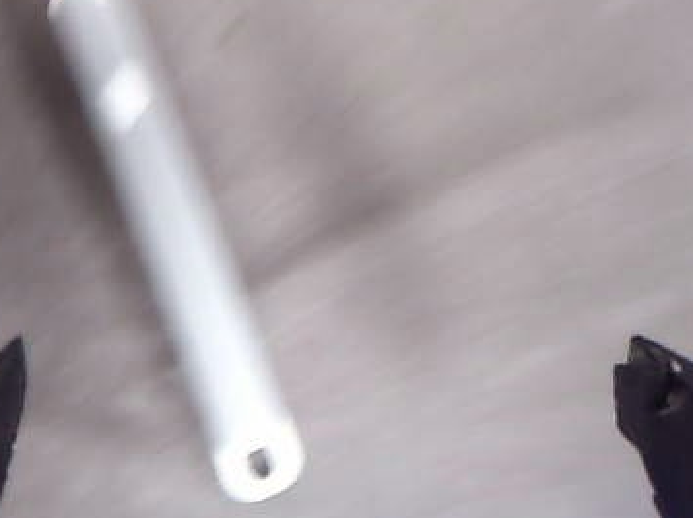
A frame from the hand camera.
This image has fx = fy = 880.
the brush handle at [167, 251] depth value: 10.6 in
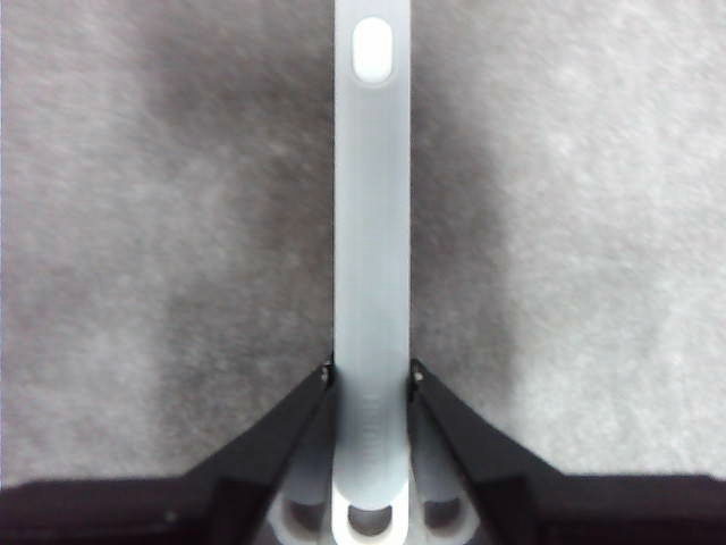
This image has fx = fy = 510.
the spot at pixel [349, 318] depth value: 4.6 in
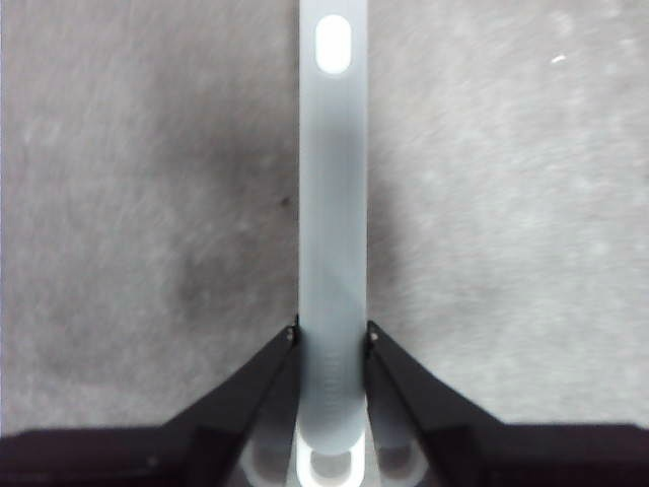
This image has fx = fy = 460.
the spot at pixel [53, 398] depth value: 6.6 in
